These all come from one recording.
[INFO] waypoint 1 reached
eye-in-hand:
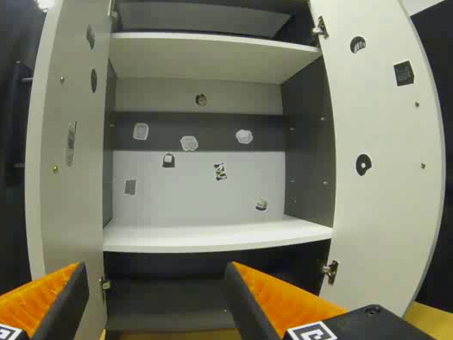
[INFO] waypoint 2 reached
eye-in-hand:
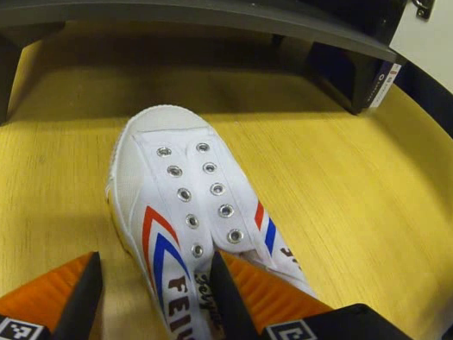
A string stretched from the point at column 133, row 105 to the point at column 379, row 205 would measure 0.297 m.
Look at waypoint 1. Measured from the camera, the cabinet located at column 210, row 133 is 0.718 m away.
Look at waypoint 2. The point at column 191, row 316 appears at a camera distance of 0.119 m.
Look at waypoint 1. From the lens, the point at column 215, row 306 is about 0.522 m away.
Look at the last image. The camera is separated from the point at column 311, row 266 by 0.205 m.
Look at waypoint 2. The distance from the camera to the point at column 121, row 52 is 0.322 m.
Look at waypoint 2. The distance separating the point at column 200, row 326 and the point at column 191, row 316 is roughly 0.007 m.
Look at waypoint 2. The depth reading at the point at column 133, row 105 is 0.257 m.
